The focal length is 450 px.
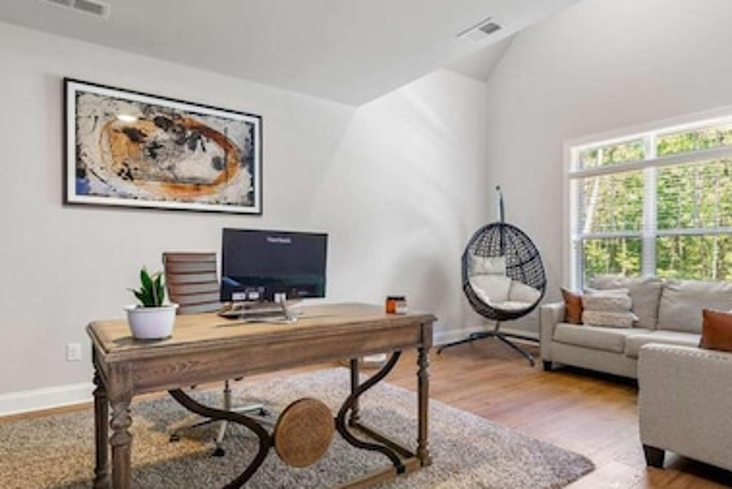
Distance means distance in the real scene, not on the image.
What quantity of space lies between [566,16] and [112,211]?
489cm

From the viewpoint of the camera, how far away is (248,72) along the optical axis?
11.7 feet

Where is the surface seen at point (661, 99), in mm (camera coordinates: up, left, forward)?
(1306, -2666, 4360)

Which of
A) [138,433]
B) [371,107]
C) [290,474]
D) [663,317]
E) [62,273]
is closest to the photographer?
[290,474]

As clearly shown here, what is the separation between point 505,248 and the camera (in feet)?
17.3

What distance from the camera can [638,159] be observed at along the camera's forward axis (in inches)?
180

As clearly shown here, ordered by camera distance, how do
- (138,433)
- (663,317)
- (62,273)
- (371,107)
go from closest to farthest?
(138,433)
(62,273)
(663,317)
(371,107)

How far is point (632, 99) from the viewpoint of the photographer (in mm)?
4552

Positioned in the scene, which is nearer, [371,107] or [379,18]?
[379,18]

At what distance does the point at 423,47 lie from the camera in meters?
3.27

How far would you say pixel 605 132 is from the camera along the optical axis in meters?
4.70

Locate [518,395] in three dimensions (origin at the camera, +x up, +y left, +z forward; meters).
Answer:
(-1.08, -1.07, 3.23)

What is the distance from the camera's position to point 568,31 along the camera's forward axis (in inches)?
198

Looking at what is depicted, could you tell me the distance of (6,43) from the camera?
2.68 m

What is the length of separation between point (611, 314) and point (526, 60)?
10.2 feet

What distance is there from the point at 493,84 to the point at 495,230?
186cm

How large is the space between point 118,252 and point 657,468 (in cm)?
339

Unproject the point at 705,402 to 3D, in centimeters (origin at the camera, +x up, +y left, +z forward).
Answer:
(-70, -146, 203)

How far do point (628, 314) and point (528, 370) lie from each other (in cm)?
92

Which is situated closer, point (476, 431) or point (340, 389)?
point (476, 431)

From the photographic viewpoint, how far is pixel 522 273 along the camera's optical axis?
5116mm

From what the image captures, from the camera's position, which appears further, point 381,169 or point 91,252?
point 381,169

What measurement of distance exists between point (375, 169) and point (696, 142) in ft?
9.34
